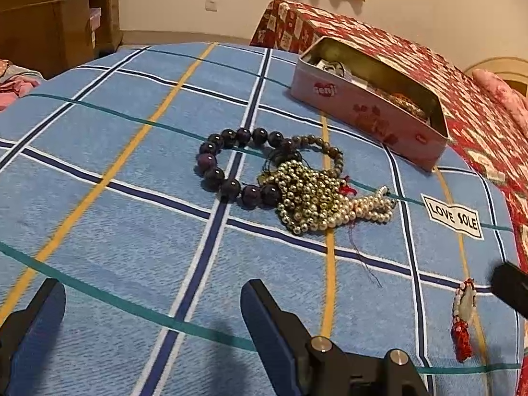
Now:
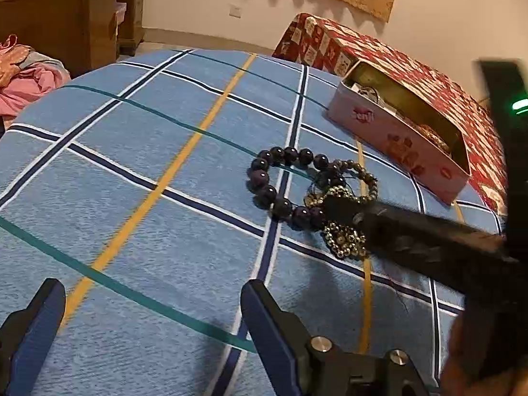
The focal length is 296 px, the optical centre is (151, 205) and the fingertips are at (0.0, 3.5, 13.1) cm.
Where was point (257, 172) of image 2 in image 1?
[204, 155]
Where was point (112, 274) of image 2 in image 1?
[54, 263]
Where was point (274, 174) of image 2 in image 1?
[226, 156]
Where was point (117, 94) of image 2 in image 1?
[71, 98]
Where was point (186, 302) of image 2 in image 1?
[123, 286]
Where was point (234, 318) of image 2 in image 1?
[173, 300]
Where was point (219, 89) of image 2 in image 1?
[174, 80]
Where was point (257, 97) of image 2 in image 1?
[213, 84]
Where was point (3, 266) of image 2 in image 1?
out of view
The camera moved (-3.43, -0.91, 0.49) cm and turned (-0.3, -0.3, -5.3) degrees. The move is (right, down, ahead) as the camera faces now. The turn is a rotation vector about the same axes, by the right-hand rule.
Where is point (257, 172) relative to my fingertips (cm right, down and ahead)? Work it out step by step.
Same point in image 1: (204, 155)
Lens distortion: too large to triangulate
Depth by eye: about 20.1 cm
Right of the camera: about 7.5 cm
Down from the camera: about -2.4 cm
From the fingertips = (right, down, depth) - fingertips = (7.5, -2.4, 20.1) - (0.0, 3.5, 13.1) = (7.5, -5.9, 7.0) cm
Between the fingers? no
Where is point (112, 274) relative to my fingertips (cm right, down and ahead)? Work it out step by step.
Same point in image 1: (54, 263)
Lens distortion: too large to triangulate
Depth by eye: about 14.6 cm
Right of the camera = (x - centre x) * depth / focal length = (112 - 151) * 14.6 / 296 = -1.9 cm
Down from the camera = (y - centre y) * depth / focal length = (274 - 205) * 14.6 / 296 = 3.4 cm
From the fingertips = (right, down, depth) - fingertips = (-1.9, 3.4, 14.6) - (0.0, 3.5, 13.1) = (-1.9, -0.1, 1.5) cm
Between the fingers? no
